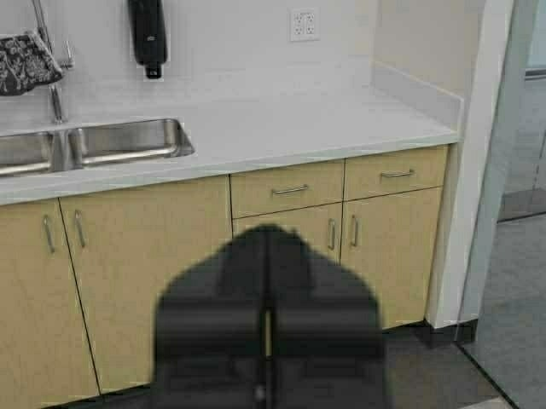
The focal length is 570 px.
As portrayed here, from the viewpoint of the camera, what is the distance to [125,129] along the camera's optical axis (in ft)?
5.753

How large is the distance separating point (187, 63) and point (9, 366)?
1049 millimetres

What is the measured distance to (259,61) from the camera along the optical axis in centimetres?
190.2

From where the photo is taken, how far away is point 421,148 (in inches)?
63.43

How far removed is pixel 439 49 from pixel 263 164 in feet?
2.095

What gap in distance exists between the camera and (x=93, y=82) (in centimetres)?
177.4

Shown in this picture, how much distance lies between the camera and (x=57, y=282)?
1475 millimetres

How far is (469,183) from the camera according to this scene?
1667 millimetres

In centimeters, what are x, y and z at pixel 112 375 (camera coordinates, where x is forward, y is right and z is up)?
(165.3, -47.6, -45.2)

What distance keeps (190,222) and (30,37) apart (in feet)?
2.290

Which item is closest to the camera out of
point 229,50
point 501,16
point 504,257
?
point 501,16

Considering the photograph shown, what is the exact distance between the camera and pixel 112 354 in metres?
1.622

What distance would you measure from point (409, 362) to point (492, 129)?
0.794 meters

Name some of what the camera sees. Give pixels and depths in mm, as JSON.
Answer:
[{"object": "cloth", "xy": [26, 62], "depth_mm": 1603}]

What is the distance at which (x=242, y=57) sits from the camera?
6.169ft

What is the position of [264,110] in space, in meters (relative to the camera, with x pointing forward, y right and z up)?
(1.817, -0.037, 0.353)

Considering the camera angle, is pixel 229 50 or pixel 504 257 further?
pixel 504 257

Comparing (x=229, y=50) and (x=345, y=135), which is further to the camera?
(x=229, y=50)
